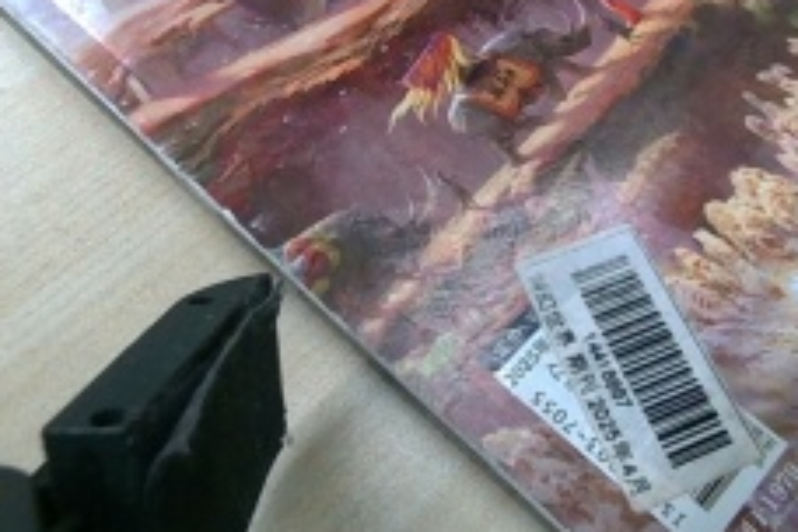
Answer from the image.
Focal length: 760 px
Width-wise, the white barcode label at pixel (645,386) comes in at 2 centimeters.
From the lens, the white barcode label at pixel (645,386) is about 11 centimeters away.
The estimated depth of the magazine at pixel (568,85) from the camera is 13 centimeters.
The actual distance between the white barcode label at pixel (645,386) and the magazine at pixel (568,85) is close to 6 centimeters.
